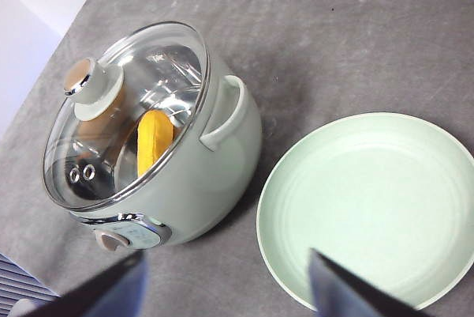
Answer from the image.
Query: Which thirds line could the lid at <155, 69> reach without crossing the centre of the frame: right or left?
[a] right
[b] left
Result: b
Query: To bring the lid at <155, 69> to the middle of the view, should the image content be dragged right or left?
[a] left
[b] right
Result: b
